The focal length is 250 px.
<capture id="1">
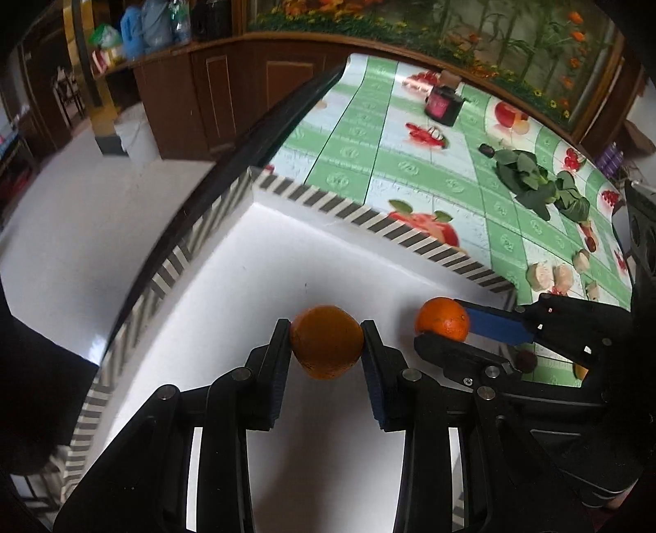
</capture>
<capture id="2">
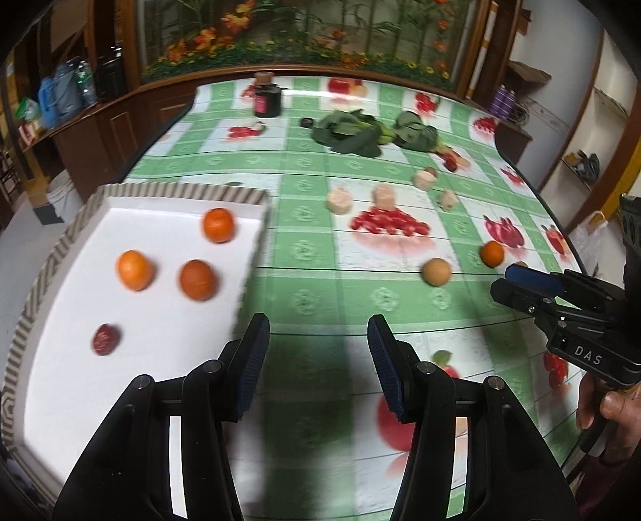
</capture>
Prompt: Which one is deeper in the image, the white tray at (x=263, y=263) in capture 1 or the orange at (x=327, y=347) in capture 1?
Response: The white tray is deeper.

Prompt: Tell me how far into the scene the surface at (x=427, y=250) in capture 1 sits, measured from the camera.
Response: Somewhere near 170 millimeters.

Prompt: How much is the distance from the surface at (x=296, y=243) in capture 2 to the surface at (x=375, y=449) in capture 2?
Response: The distance is about 185 millimeters.

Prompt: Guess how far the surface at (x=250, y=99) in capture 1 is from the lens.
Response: The depth is 1073 millimeters.

